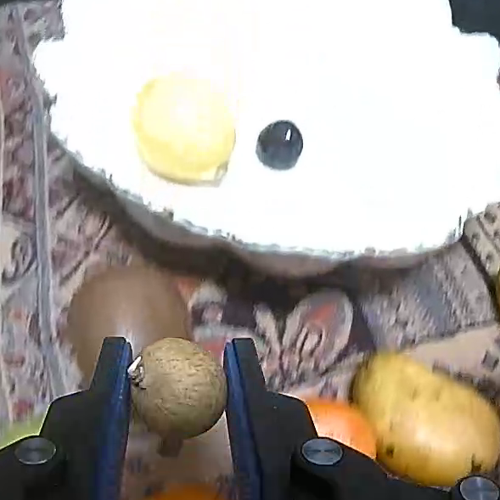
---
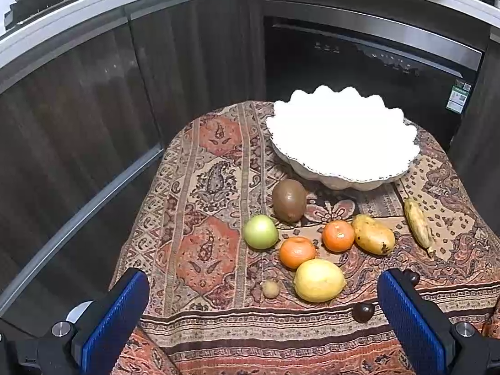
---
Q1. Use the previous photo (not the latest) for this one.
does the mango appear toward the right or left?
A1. Right

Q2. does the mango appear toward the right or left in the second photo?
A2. Right

